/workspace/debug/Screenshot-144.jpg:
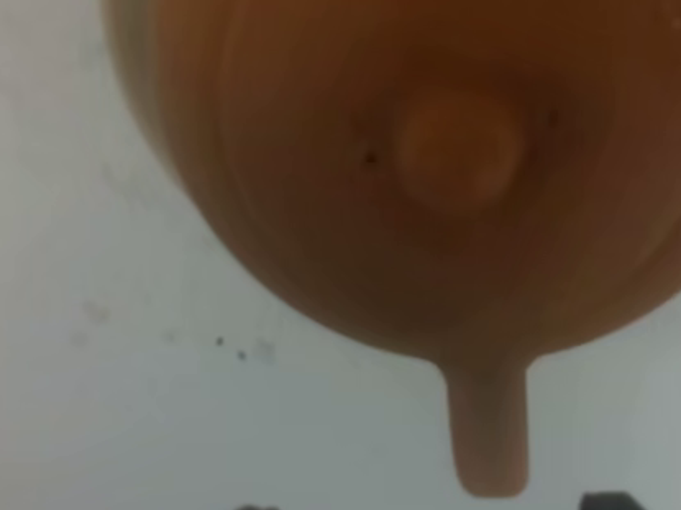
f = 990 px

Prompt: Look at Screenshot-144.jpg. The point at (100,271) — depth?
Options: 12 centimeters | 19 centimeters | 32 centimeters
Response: 19 centimeters

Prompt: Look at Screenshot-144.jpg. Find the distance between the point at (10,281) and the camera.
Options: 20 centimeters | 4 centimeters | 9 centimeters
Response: 20 centimeters

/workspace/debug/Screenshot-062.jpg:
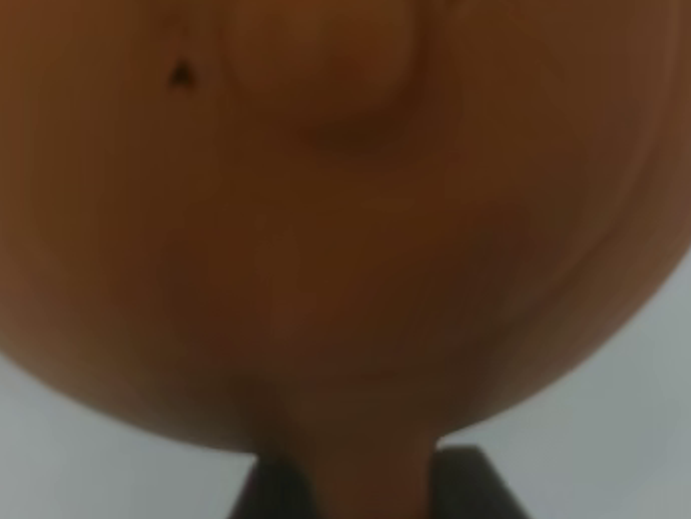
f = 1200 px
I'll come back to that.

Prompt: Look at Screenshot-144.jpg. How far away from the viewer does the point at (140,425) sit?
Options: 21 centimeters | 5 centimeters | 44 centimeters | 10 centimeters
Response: 21 centimeters

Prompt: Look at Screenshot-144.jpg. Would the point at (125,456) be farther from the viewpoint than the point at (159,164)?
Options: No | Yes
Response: Yes

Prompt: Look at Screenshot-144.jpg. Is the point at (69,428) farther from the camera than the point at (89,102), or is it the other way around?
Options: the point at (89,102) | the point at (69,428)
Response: the point at (69,428)

